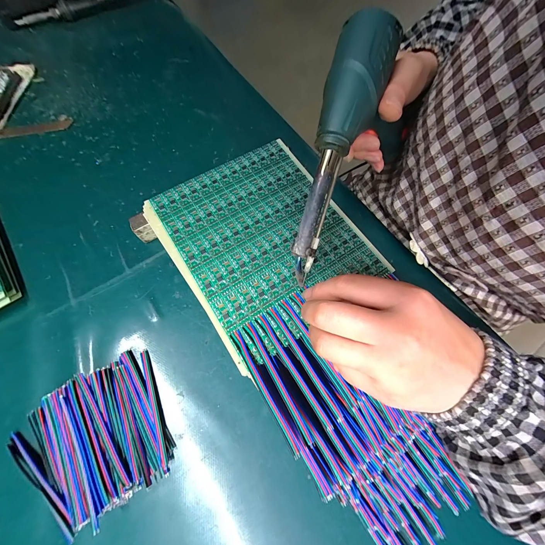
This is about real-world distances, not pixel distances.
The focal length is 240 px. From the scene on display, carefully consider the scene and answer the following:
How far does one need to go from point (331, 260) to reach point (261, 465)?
0.607 ft

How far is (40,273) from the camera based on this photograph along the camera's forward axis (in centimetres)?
25.9

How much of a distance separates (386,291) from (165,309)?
206 mm

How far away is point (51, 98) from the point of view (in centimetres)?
36.0

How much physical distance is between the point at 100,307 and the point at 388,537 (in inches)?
12.20

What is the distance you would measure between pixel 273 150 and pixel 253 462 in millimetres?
306

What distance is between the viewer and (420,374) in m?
0.132

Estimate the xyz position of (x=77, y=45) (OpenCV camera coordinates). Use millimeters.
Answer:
(-336, -391, 417)

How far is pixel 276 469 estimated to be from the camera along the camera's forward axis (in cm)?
20.0

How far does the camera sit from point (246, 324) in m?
0.206

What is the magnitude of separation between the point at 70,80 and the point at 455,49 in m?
0.509

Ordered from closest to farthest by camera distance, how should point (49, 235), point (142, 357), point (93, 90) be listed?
point (142, 357) → point (49, 235) → point (93, 90)

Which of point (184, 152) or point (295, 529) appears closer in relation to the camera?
point (295, 529)

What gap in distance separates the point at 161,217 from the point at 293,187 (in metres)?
0.140

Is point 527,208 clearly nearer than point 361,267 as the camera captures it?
Yes

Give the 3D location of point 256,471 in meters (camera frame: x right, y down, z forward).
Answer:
(-0.013, 0.164, 0.200)

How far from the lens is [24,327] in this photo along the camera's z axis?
0.783ft

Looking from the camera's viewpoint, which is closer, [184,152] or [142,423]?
[142,423]

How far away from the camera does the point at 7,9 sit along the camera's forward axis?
0.403 meters

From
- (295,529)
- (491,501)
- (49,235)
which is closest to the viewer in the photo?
(491,501)

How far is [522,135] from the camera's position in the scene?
15.5 cm

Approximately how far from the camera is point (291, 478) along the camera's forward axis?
19.9 centimetres

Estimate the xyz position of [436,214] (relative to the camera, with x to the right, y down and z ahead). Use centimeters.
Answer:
(14.9, -5.3, 22.1)
